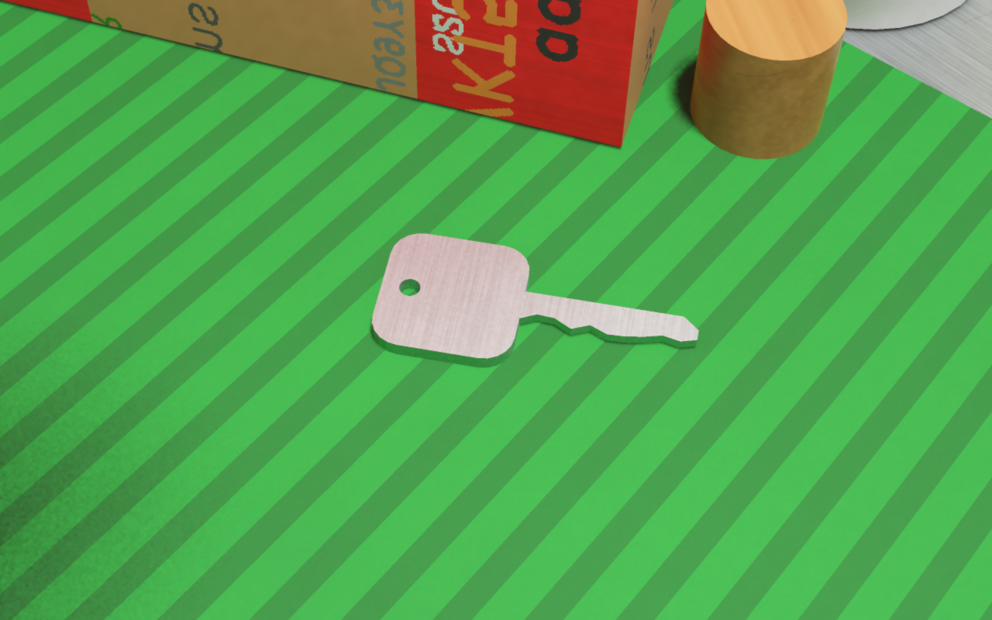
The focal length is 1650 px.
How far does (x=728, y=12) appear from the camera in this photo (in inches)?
12.54

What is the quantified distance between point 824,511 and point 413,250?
9.1 centimetres

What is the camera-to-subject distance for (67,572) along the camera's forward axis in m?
0.275

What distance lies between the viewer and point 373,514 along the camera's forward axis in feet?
0.927

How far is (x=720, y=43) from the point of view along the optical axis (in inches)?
12.42

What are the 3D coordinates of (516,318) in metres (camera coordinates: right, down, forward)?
(0.004, 0.002, 0.304)

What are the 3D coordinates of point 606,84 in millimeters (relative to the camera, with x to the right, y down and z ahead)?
(21, -44, 321)

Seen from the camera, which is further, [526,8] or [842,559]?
[526,8]

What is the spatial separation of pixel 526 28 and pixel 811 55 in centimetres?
5.4

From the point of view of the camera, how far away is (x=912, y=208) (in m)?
0.326

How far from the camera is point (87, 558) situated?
27.7 cm

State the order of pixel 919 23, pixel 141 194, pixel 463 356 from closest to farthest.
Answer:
pixel 463 356 → pixel 141 194 → pixel 919 23

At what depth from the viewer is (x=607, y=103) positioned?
32.5 cm

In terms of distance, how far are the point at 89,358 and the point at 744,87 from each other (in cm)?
13.4

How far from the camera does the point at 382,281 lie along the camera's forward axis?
0.309 m

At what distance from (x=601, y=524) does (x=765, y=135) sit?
0.092 meters

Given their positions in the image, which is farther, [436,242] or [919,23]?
[919,23]

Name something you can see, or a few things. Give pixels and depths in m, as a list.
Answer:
- cylinder (766,73): 0.314 m
